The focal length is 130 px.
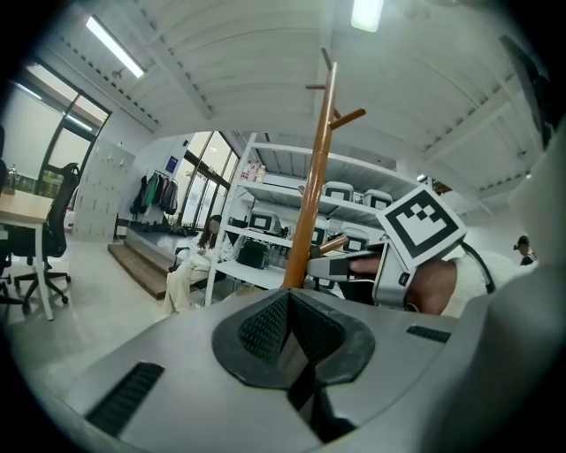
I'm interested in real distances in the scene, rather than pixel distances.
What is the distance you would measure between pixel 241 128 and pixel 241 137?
422.8cm

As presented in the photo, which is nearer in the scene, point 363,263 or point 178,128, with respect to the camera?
point 363,263

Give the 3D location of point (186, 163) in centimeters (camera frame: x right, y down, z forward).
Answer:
(-333.8, -209.0, 366.3)

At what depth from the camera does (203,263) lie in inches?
46.32

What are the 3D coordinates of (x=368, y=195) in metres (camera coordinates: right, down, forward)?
(0.767, -0.277, 1.102)

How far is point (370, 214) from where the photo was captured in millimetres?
1020

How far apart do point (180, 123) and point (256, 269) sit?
3.144 meters

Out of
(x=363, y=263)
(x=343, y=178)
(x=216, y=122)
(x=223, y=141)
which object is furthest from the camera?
(x=223, y=141)

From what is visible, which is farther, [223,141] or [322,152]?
[223,141]

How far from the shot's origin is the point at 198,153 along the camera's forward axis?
4.004 meters

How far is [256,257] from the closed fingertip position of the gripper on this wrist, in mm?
1226

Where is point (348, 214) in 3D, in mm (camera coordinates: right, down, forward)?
(629, -104, 1243)

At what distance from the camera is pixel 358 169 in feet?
3.669

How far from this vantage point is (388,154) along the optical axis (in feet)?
5.093

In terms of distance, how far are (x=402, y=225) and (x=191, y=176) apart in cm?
557.6

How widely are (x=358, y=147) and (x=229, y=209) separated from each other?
1.907 meters

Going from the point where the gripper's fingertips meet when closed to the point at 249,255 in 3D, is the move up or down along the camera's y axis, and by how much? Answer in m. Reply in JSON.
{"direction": "down", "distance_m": 0.245}

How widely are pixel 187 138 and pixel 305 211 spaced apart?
15.949ft

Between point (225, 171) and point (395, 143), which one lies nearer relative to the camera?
point (395, 143)

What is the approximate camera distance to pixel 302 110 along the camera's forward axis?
61.46 inches

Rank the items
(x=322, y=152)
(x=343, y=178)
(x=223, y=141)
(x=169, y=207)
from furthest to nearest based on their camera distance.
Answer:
1. (x=223, y=141)
2. (x=169, y=207)
3. (x=343, y=178)
4. (x=322, y=152)

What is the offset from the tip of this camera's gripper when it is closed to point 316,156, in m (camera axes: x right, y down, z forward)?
(0.049, -0.181, 0.117)

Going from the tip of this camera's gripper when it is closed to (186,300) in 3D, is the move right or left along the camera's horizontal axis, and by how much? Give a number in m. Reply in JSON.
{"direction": "left", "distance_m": 0.854}

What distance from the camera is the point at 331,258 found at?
16.1 cm

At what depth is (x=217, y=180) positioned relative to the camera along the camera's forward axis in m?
5.556

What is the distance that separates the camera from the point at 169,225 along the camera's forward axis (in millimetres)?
3399

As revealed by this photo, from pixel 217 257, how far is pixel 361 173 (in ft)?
5.131
